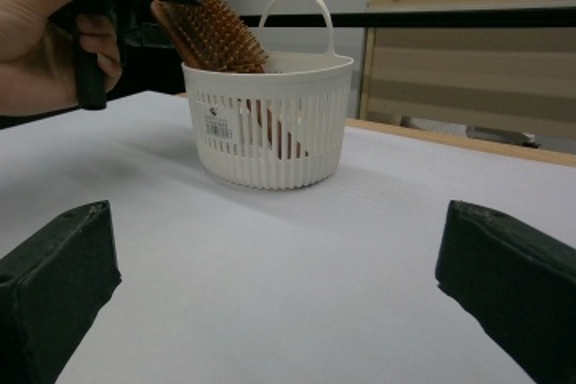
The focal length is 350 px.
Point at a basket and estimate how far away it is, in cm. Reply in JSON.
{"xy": [266, 116], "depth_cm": 27.3}
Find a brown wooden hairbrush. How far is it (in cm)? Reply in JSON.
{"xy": [218, 45], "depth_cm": 32.2}
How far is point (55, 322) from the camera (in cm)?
6.5
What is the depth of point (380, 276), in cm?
21.1
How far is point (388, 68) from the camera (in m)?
1.363
